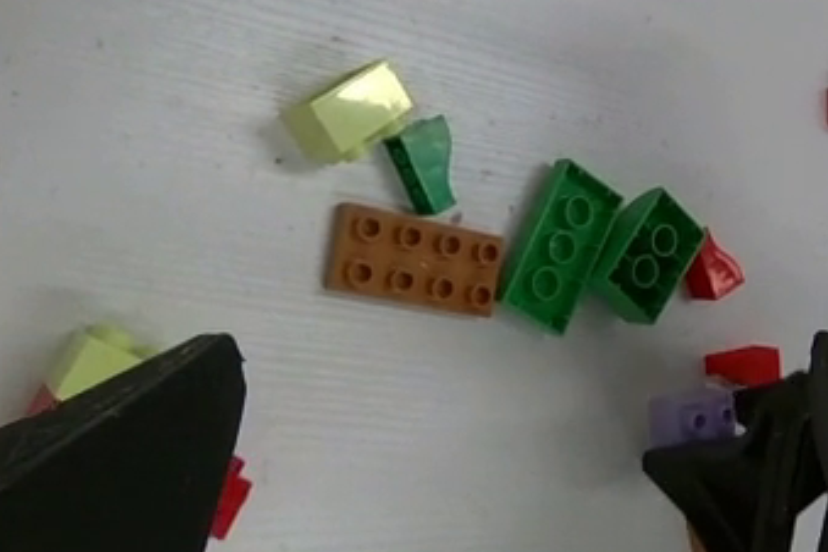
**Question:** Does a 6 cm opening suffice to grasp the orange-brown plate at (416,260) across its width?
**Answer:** yes

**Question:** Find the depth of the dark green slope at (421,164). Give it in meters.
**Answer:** I'd estimate 0.34 m.

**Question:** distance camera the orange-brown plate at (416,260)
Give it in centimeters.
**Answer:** 35 cm or so.

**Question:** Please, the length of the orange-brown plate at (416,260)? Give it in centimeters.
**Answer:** About 6 cm, I think.

